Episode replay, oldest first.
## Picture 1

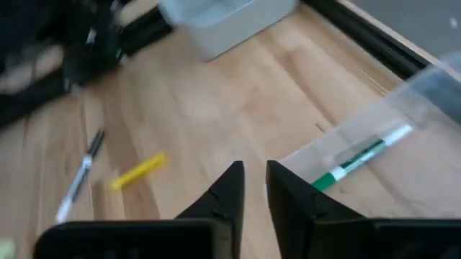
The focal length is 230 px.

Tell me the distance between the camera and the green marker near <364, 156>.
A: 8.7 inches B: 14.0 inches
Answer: A
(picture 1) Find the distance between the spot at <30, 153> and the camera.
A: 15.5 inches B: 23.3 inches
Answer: A
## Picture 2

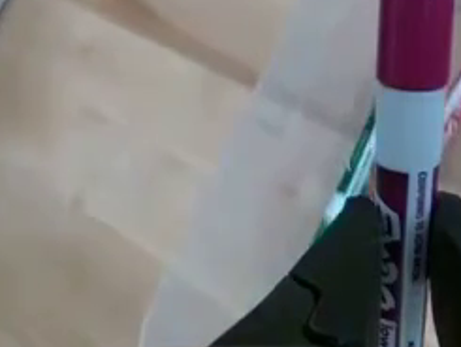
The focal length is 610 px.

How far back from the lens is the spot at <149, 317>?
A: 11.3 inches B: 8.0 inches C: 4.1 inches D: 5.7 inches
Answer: A
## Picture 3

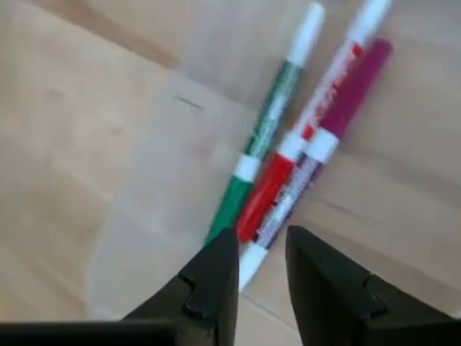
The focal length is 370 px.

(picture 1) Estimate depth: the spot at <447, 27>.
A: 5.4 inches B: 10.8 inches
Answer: B
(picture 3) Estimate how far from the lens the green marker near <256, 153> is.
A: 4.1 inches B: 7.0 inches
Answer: B
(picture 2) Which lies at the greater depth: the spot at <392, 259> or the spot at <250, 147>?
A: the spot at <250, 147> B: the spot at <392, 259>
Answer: A
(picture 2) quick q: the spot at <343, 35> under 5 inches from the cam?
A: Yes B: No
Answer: B
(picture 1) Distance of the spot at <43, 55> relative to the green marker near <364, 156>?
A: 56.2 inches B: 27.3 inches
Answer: B
